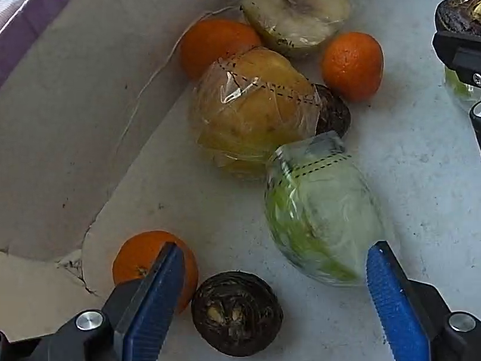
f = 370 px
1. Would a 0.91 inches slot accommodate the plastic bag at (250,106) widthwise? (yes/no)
No.
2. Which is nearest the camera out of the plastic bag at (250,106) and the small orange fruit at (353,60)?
The plastic bag.
